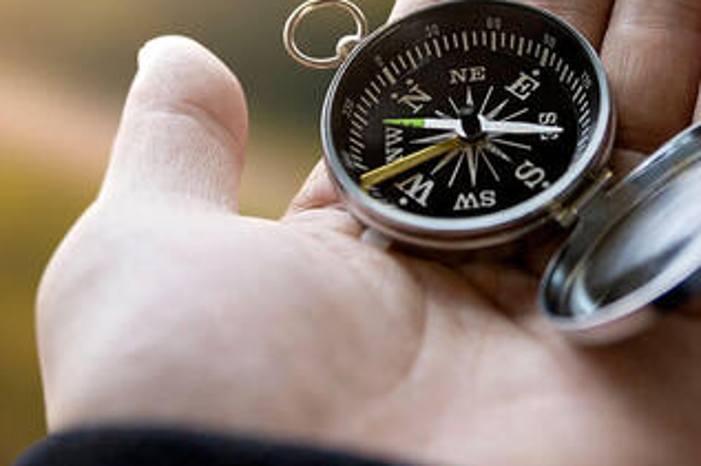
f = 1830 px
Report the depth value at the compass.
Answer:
approx. 0.301m
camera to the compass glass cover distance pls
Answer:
approx. 0.308m
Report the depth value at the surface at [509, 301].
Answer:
approx. 0.292m
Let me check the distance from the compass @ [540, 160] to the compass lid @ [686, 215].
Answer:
approx. 0.031m
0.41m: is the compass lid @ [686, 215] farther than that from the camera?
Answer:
no
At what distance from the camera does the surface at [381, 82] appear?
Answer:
approx. 0.316m
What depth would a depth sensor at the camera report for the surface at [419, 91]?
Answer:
approx. 0.313m
